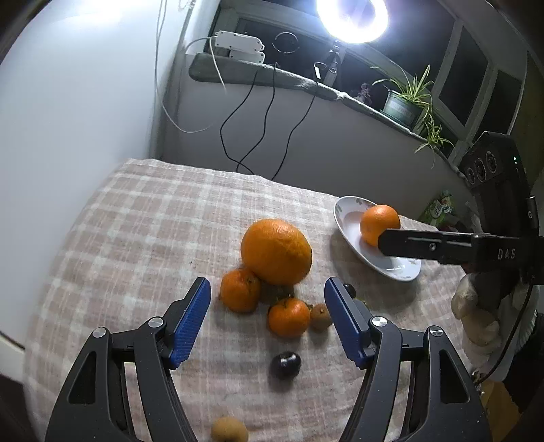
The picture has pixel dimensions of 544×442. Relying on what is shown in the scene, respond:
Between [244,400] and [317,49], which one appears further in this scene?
[317,49]

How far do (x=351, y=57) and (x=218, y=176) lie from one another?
1318 millimetres

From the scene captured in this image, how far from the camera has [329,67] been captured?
53.2 centimetres

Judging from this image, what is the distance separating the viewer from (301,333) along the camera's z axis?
0.166m

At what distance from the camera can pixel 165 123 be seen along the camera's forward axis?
50.8 cm

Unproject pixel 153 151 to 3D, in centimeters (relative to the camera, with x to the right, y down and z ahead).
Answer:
(-31.3, -20.4, 48.6)

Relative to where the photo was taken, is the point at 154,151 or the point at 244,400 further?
the point at 154,151

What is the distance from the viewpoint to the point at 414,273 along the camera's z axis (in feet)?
0.830

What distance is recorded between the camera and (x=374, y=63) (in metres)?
0.943

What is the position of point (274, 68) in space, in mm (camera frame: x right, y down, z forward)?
(16, -417, 443)

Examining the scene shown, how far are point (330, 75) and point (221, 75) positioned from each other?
97.0cm

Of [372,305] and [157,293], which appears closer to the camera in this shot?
[157,293]

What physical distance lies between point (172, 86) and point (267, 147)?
33.5 cm

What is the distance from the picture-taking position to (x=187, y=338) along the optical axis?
7.8cm

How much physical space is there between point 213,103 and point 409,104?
2.214 ft

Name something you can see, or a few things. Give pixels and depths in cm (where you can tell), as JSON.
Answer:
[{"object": "floral white plate", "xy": [346, 221], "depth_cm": 32.2}, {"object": "big orange", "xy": [276, 251], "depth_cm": 17.5}, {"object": "ring light", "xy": [352, 15]}, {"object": "lone brown fruit", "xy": [229, 430]}]

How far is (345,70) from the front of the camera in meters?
1.003

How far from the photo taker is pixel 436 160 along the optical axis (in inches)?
25.77
